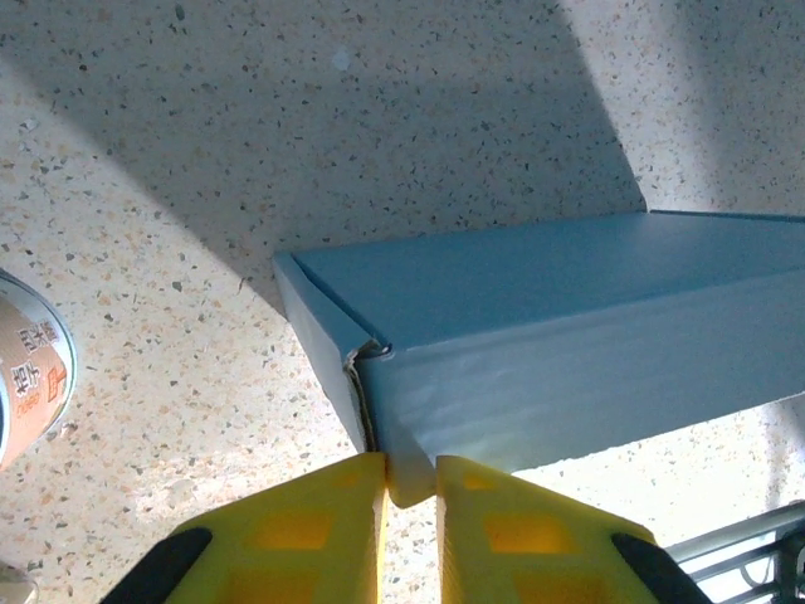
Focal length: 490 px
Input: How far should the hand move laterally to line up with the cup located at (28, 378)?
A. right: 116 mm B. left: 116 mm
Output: B.
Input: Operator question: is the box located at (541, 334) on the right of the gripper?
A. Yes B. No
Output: A.
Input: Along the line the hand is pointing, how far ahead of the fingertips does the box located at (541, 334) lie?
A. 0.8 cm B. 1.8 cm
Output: B.
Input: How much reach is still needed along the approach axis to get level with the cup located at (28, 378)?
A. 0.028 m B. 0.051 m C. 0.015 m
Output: B.
